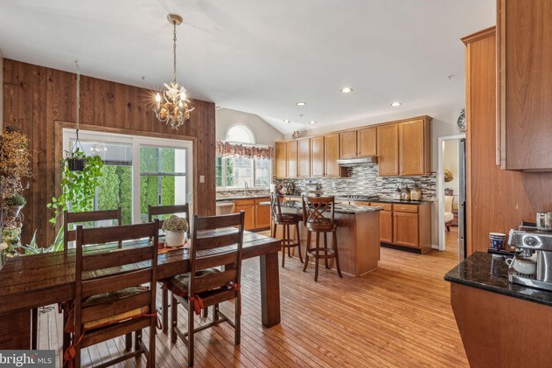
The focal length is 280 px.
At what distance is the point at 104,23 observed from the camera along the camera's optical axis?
2.31 metres

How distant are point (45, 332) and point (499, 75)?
3.61 m

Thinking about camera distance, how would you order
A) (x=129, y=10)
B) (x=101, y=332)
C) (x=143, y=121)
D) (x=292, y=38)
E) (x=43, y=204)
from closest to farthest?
(x=101, y=332) → (x=129, y=10) → (x=292, y=38) → (x=43, y=204) → (x=143, y=121)

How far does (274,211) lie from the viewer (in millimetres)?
4185

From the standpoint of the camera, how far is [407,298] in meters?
2.97

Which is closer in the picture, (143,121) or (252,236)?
(252,236)

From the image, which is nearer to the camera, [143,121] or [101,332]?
[101,332]

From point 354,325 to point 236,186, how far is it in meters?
5.06

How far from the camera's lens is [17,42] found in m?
2.63

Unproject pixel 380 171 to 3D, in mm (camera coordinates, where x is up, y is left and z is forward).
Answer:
(240, -2049, 5462)

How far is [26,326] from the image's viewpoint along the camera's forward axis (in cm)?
144

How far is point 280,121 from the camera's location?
7.10 m

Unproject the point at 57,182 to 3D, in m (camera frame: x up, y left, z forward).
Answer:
(0.02, 2.62, 3.33)

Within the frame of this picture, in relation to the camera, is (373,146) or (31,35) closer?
(31,35)

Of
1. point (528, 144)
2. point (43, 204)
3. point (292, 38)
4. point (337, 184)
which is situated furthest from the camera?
point (337, 184)

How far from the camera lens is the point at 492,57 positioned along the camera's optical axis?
178 cm

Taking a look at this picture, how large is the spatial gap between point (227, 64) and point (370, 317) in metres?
3.00

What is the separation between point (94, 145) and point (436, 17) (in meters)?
4.01

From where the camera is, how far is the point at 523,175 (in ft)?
5.45

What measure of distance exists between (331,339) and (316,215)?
161cm

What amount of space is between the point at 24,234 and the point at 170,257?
240 cm

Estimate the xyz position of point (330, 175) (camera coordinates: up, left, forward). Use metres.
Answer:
(0.20, -1.24, 6.38)

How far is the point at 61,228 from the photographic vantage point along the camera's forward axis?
3.27m
